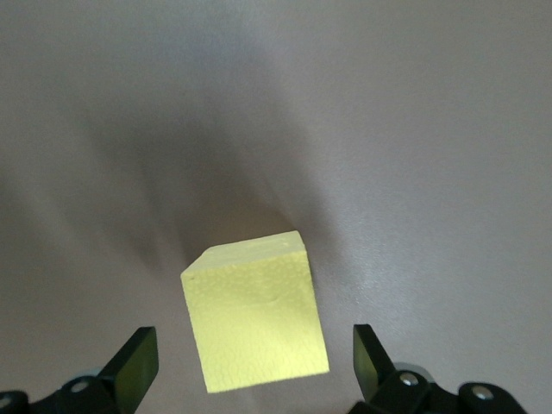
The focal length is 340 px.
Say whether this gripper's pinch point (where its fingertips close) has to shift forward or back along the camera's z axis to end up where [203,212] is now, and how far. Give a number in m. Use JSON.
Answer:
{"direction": "forward", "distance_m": 0.046}

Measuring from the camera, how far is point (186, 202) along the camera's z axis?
20.9 cm

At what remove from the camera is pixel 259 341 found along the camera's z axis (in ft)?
0.48

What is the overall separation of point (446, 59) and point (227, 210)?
16.2 centimetres

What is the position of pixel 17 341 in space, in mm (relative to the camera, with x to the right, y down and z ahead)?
(-172, 87, 218)

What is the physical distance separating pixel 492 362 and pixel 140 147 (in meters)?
0.27

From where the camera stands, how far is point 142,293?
21.5cm

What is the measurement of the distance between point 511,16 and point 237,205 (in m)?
0.20

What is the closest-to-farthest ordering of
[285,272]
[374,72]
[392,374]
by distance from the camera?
[392,374] < [285,272] < [374,72]

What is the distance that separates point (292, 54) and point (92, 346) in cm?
22.6

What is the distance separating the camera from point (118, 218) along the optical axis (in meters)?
0.21

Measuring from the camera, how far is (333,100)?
20.3 centimetres

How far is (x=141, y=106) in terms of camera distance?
0.20 m

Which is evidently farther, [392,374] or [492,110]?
[492,110]

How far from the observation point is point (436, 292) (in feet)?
0.70

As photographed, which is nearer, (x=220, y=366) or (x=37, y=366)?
(x=220, y=366)

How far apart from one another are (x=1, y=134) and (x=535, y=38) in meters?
0.33

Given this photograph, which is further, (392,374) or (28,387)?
(28,387)

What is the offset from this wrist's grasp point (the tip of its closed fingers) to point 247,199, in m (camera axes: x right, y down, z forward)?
(-0.008, -0.065, 0.045)

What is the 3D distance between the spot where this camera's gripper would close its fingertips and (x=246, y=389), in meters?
0.08

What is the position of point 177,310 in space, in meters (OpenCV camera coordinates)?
(-0.065, 0.066, 0.215)

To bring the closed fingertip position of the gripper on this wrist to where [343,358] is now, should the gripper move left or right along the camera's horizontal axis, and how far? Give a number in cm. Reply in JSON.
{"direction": "right", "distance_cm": 5.4}

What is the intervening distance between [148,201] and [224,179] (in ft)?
0.16

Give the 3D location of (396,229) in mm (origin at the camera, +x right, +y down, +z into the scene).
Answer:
(74, 13, 210)

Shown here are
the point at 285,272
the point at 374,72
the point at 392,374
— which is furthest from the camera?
the point at 374,72

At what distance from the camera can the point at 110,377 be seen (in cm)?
11.2

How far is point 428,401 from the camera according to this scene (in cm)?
9.7
